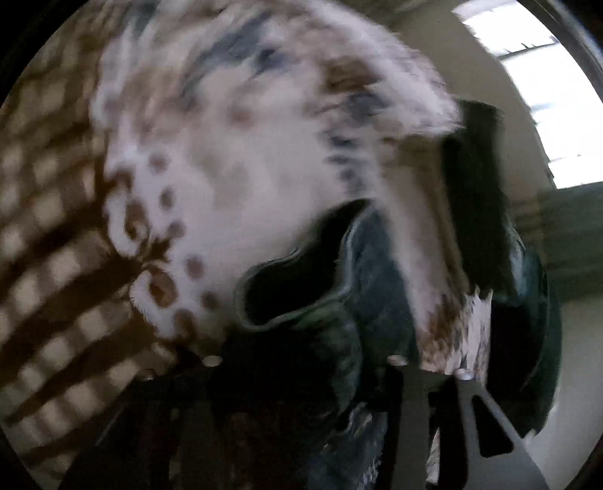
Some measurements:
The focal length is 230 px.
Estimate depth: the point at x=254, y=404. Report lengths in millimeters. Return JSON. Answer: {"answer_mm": 75}
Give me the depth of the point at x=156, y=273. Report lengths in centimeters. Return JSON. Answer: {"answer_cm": 9.3}
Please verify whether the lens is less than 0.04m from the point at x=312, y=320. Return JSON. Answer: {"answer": false}
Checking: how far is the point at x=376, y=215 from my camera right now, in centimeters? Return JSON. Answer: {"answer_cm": 15.2}
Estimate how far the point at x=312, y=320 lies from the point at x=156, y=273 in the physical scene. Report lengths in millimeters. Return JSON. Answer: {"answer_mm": 79}
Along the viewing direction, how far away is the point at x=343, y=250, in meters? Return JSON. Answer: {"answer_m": 0.127}
